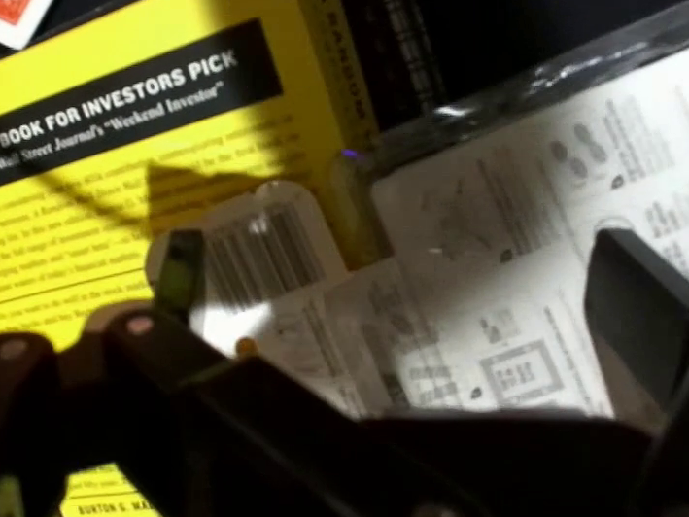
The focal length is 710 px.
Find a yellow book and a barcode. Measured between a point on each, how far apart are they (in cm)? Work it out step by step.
Yellow book: at (191, 98), depth ≈ 18.5 cm
Barcode: at (260, 254), depth ≈ 18.4 cm
Gap across the image ≈ 4.4 cm
Depth gap = 18.5 − 18.4 = 0.1 cm
Distance = √(gap across the image² + depth gap²) = √(4.4² + 0.1²) = 4.4 cm
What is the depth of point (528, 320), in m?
0.175
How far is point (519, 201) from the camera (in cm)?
17.6
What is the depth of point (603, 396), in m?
0.171
